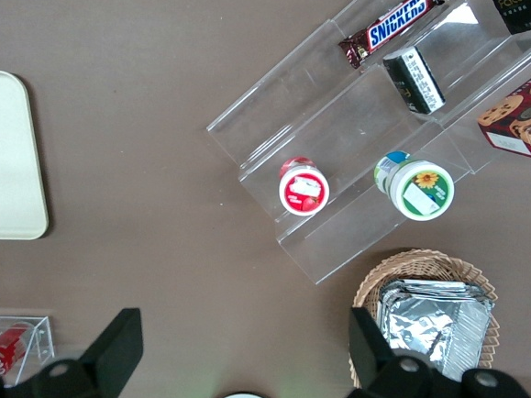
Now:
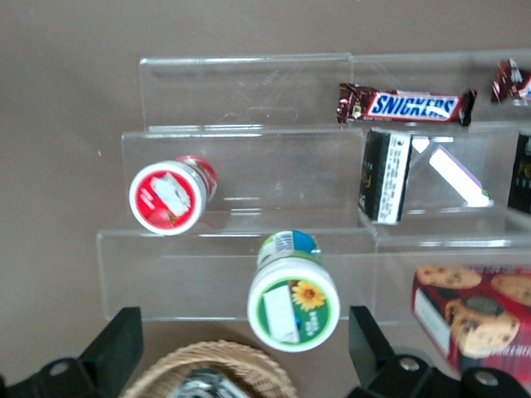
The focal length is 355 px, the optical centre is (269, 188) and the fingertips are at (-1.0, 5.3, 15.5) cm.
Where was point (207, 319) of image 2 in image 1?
[368, 249]
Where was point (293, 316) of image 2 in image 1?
[426, 196]
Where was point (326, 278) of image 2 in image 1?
[428, 163]
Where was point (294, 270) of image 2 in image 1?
[409, 172]
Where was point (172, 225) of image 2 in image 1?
[318, 203]
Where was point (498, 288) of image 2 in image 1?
out of view
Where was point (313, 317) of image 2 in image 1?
[438, 188]
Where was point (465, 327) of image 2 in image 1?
[528, 131]
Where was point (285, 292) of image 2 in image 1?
[414, 186]
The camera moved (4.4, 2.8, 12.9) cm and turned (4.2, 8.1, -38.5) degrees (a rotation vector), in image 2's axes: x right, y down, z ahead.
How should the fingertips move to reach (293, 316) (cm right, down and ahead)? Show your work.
Same point in image 1: (426, 196)
Lens distortion: small
With the camera's turn undone = (426, 196) rotated by (-4.2, -8.1, 38.5) degrees = (329, 297)
Parallax in x = 329 - 293 = 36 px
Pixels from centre = 329 - 269 = 60 px
Depth = (focal length · move right - pixels from centre · move ahead) / parallax = (355 · 4.4 - 60 · 12.9) / 36 = (1562 - 774) / 36 = 788 / 36 = 21.9 cm
Right of the camera = (x - centre x) · depth / focal length = (293 - 269) · 21.9 / 355 = 1.5 cm
Down from the camera = (y - centre y) · depth / focal length = (316 - 188) · 21.9 / 355 = 7.9 cm
From the fingertips = (right, down, depth) - fingertips = (1.5, 7.9, 21.9) - (-1.0, 5.3, 15.5) = (2.5, 2.6, 6.4) cm
Between the fingers? no
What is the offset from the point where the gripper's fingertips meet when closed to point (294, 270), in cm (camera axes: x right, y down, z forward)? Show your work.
Same point in image 1: (409, 172)
Lens distortion: small
With the camera's turn undone = (409, 172) rotated by (-4.2, -8.1, 38.5) degrees = (330, 268)
Parallax in x = 330 - 294 = 36 px
Pixels from centre = 330 - 269 = 61 px
Depth = (focal length · move right - pixels from centre · move ahead) / parallax = (355 · 4.4 - 61 · 12.9) / 36 = (1562 - 786.9) / 36 = 775.1 / 36 = 21.5 cm
Right of the camera = (x - centre x) · depth / focal length = (294 - 269) · 21.5 / 355 = 1.5 cm
Down from the camera = (y - centre y) · depth / focal length = (270 - 188) · 21.5 / 355 = 5.0 cm
From the fingertips = (right, down, depth) - fingertips = (1.5, 5.0, 21.5) - (-1.0, 5.3, 15.5) = (2.5, -0.3, 6.0) cm
Between the fingers? no
